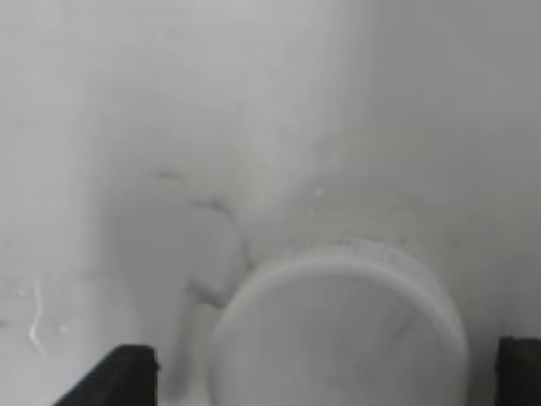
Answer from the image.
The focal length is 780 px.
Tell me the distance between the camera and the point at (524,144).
11.1 cm
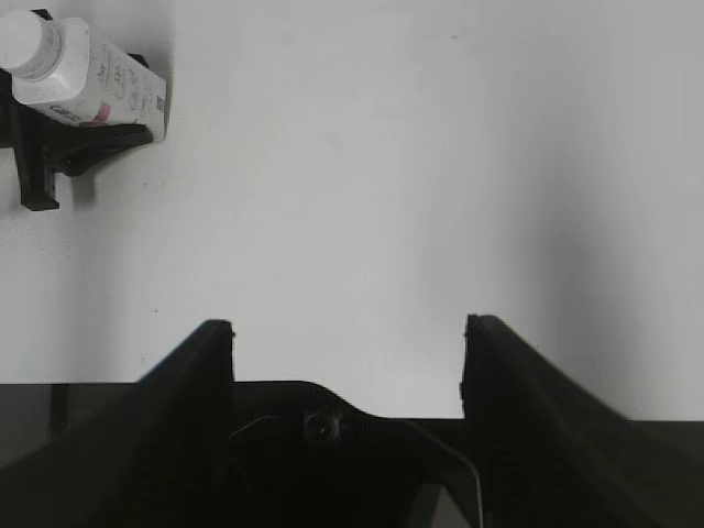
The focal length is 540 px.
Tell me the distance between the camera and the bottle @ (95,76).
36.3 cm
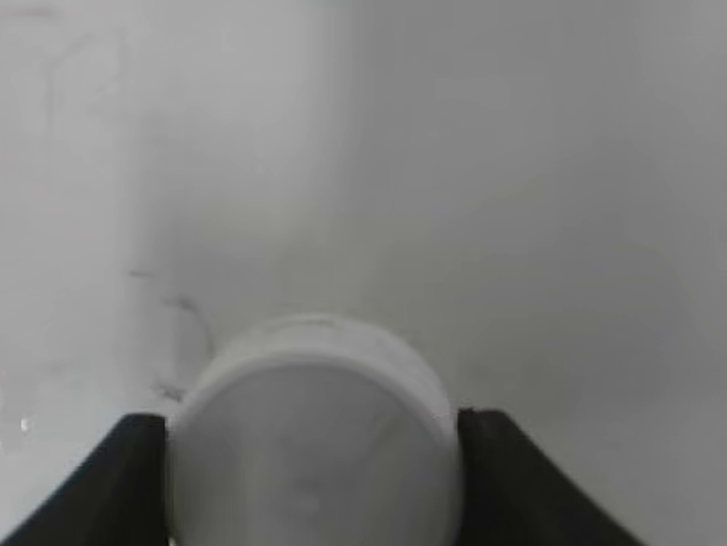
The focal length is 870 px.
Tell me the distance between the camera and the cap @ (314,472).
10.6 cm
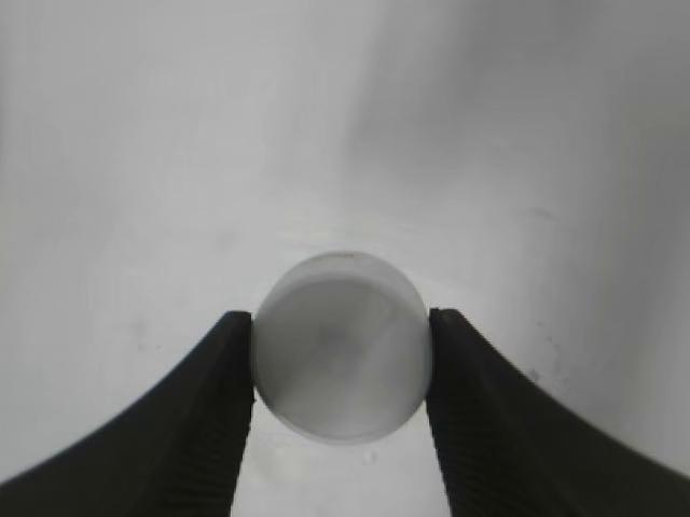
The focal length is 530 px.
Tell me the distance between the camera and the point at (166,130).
20.1 cm
